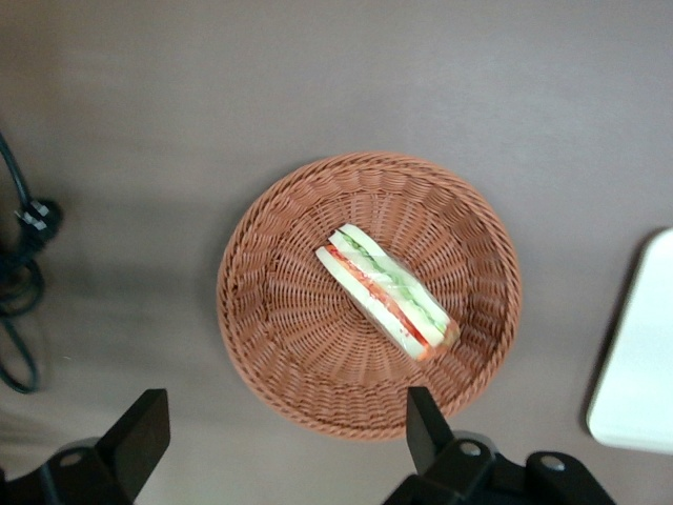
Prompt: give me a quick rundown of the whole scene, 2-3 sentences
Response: A round woven basket sits on a plain grey surface with a wedge-shaped sandwich lying inside it. A black cable with a plug is at the left edge, and a pale, rounded-corner object is partly cut off at the right. Black gripper parts show along the bottom of the frame.

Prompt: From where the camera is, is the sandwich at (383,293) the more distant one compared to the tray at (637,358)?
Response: No

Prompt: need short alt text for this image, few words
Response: Sandwich in a round wicker basket

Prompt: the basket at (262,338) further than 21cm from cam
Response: Yes

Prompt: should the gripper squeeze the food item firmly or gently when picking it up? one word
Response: Gently

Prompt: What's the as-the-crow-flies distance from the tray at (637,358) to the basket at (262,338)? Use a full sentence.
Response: The straight-line distance between the tray at (637,358) and the basket at (262,338) is 42.6cm.

